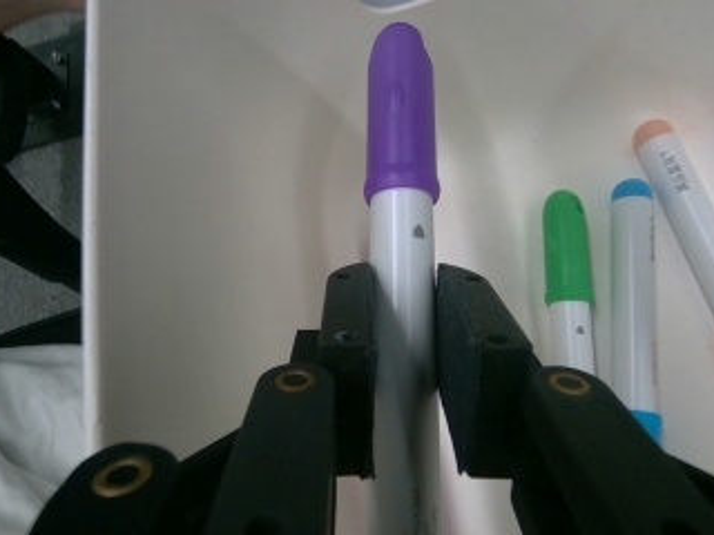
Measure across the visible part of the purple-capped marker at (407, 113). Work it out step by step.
Real size: about 1.5 cm
Endpoints: (369, 112), (434, 114)
Apparent size = sqrt((434 - 369)^2 + (114 - 112)^2) = 65 px
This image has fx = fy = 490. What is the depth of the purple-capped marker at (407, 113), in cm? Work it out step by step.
Depth = focal length * real size / apparent size = 490 * 1.5 / 65 = 11.3 cm
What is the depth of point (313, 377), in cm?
6.9
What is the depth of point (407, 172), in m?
0.10
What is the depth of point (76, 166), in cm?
111.0
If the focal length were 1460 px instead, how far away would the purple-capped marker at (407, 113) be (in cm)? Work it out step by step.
Depth = focal length * real size / apparent size = 1460 * 1.5 / 65 = 33.7 cm
